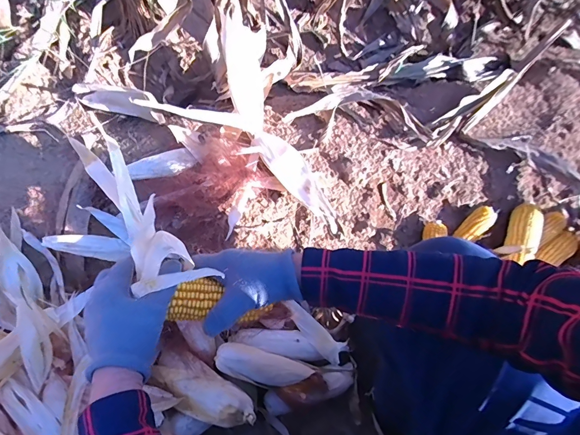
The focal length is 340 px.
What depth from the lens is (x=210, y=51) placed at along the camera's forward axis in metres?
0.69

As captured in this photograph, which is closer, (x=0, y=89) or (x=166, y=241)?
(x=166, y=241)

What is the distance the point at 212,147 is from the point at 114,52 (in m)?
0.38

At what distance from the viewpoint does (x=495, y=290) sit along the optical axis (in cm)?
31.8

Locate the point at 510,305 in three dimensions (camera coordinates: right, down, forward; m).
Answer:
(0.182, 0.076, 0.310)

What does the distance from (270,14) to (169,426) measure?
3.084ft

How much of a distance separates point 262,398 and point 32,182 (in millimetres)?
610

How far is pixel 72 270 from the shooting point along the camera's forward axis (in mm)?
590

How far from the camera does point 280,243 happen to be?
0.73m

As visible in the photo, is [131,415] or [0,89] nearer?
[131,415]

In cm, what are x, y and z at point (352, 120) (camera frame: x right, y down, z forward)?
(13.0, -20.8, 79.1)

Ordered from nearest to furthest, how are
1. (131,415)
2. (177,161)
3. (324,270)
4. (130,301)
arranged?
1. (131,415)
2. (130,301)
3. (324,270)
4. (177,161)

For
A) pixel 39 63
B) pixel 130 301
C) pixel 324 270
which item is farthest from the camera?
pixel 39 63

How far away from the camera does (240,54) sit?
2.367 feet

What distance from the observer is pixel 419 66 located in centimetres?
93.0

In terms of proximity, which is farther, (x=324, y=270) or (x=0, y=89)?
(x=0, y=89)

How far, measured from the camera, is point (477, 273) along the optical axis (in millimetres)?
355

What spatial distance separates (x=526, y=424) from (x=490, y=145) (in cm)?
63.0

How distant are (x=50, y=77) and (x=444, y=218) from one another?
0.94m

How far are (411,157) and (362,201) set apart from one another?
0.15 metres

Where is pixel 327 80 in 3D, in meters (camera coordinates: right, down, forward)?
(0.084, -0.328, 0.876)

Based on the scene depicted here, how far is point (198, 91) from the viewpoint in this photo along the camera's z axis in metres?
0.81

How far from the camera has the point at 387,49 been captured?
3.133ft
